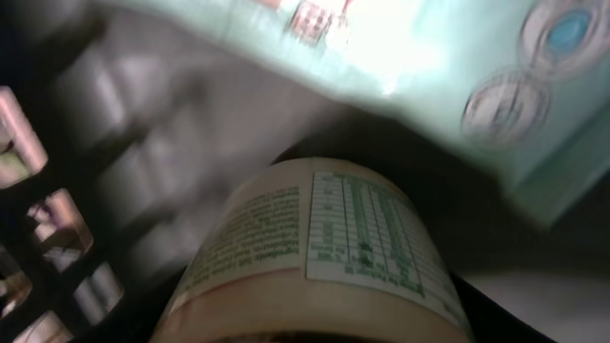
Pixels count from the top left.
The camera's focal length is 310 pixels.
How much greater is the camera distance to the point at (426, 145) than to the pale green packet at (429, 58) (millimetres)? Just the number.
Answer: 32
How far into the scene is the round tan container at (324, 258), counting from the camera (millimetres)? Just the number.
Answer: 61
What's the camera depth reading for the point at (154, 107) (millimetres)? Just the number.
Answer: 102
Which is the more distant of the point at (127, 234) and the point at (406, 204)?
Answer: point at (127, 234)
